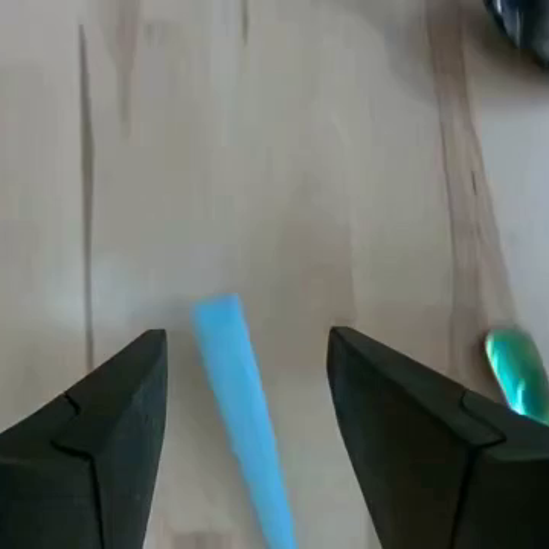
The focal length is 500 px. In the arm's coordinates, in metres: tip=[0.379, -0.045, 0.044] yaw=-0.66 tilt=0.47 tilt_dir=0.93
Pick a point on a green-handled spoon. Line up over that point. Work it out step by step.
Green-handled spoon: pixel (519, 375)
Going straight down, the gripper lands at: (244, 349)
Error right in the picture ~ 0.088 m
Error up in the picture ~ -0.009 m
Picture right, in the arm's axes = (cos(yaw), sin(yaw)) = (cos(-0.66), sin(-0.66)) = (0.790, -0.613)
Picture up, in the arm's axes = (-sin(yaw), cos(yaw)) = (0.613, 0.790)
Move = error right * picture right + error up * picture up = 0.088 * (0.790, -0.613) + (-0.009) * (0.613, 0.790) = (0.064, -0.061) m
Target = tip + move = (0.379, -0.045) + (0.064, -0.061) = (0.443, -0.106) m
Distance to move = sqrt(0.064**2 + (-0.061)**2) = 0.088 m
Lined up before moving (within 0.02 m)? 0.088 >= 0.02, so no
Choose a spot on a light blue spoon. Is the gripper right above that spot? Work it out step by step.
Light blue spoon: pixel (243, 410)
Going straight down, the gripper lands at: (244, 349)
Error right in the picture ~ 0.000 m
Error up in the picture ~ -0.021 m
Picture right, in the arm's axes = (cos(yaw), sin(yaw)) = (cos(-0.66), sin(-0.66)) = (0.790, -0.613)
Picture up, in the arm's axes = (-sin(yaw), cos(yaw)) = (0.613, 0.790)
Move = error right * picture right + error up * picture up = 0.000 * (0.790, -0.613) + (-0.021) * (0.613, 0.790) = (-0.013, -0.017) m
Target = tip + move = (0.379, -0.045) + (-0.013, -0.017) = (0.366, -0.062) m
Distance to move = sqrt((-0.013)**2 + (-0.017)**2) = 0.021 m
Lined up (within 0.02 m)? 0.021 >= 0.02, so no
